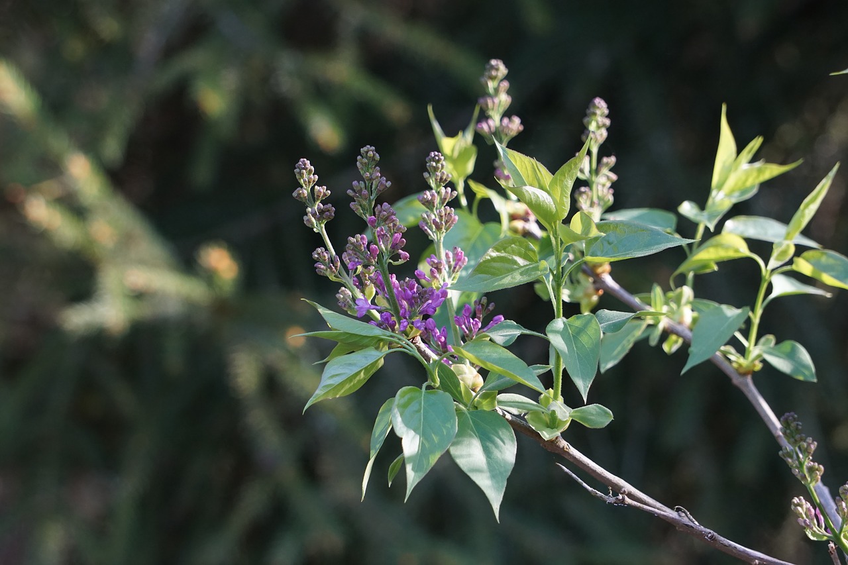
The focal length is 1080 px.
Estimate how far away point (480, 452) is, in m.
0.365
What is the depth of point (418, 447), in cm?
35.6
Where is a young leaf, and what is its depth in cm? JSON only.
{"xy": [423, 429], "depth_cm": 36.0}
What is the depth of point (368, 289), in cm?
40.4
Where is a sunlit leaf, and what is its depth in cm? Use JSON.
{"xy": [485, 452], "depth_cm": 36.5}
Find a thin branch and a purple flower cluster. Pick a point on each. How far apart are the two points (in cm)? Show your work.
Thin branch: at (638, 498), depth ~ 40.8 cm
Purple flower cluster: at (405, 298), depth ~ 40.4 cm
Offset in the image plane ~ 11.6 cm
Depth offset = 40.8 - 40.4 = 0.4 cm
Straight-line distance = sqrt(offset in the image plane**2 + depth offset**2) = sqrt(11.6**2 + 0.4**2) = 11.6 cm
